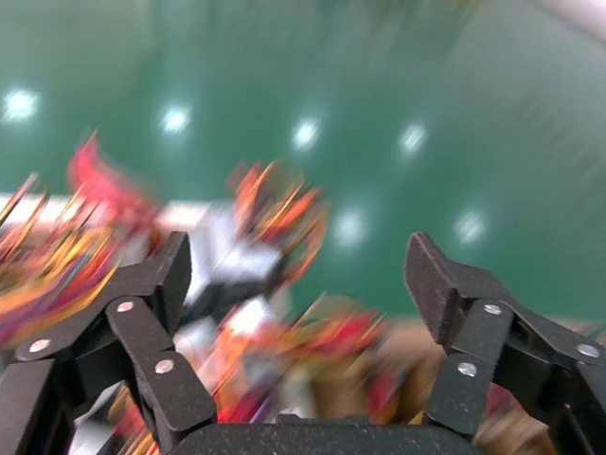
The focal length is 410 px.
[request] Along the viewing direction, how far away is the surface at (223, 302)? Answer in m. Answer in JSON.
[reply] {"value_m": 0.435}
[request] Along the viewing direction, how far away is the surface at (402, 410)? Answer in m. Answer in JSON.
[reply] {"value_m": 0.474}
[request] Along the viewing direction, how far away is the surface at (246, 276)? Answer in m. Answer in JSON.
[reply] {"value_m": 0.429}
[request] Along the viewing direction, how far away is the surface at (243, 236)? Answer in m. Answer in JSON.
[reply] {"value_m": 0.460}
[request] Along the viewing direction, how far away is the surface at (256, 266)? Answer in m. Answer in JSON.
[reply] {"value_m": 0.445}
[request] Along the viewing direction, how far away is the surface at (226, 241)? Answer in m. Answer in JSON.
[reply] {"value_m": 0.442}
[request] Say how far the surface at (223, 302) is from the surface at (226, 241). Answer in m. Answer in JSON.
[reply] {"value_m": 0.066}
